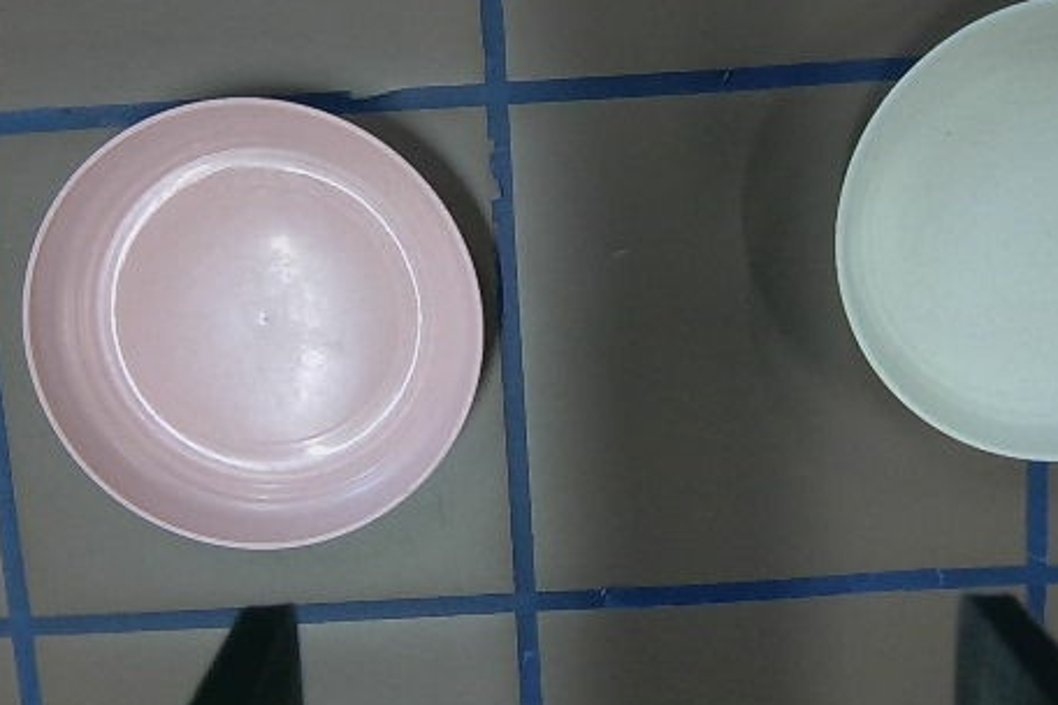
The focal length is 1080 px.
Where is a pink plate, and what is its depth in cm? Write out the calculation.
Pixel: (256, 332)
Edges: (24, 323), (481, 323)
Apparent size = 481 - 24 = 457 px
Actual size: about 20.3 cm
Depth = focal length * actual size / apparent size = 1080 * 20.3 / 457 = 48.0 cm
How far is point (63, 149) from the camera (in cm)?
48.2
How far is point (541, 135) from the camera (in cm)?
47.9
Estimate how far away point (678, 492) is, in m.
0.50
